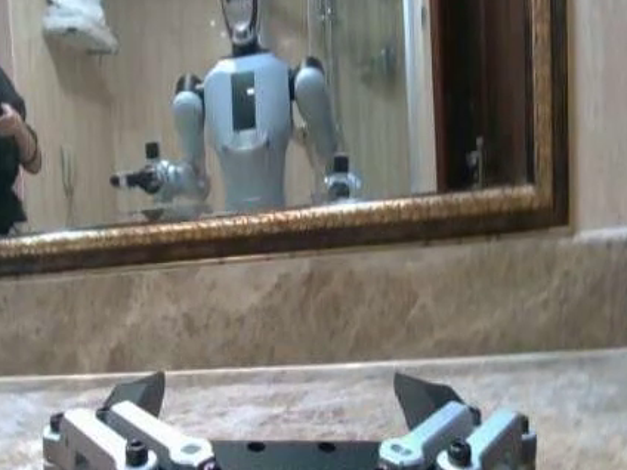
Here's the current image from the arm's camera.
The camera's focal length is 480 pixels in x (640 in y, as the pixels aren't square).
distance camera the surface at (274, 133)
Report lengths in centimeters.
148.2
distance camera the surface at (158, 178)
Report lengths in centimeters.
132.7
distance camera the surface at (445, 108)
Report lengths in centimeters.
165.7
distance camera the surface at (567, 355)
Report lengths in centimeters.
69.3
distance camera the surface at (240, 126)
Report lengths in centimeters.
145.9
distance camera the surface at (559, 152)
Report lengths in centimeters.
67.6
